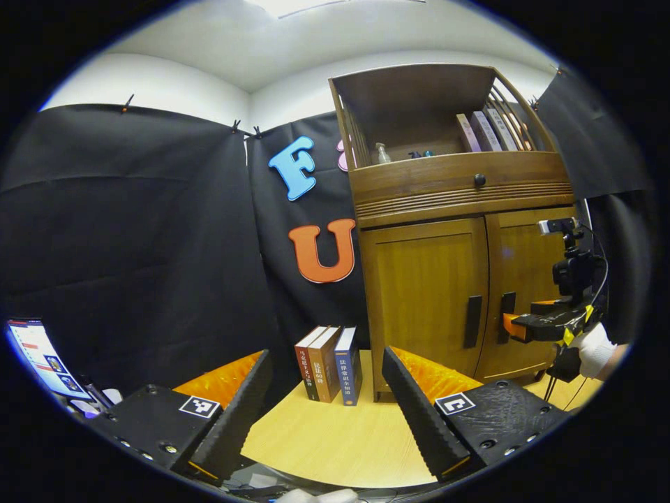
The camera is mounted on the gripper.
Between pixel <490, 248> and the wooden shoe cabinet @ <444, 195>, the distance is 156 mm.
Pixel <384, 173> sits 442 mm from the camera.
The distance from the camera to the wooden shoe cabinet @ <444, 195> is 400 mm.
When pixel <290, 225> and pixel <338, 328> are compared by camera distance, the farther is pixel <290, 225>.
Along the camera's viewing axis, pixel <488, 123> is 474 mm out.
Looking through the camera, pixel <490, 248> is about 379 mm away.
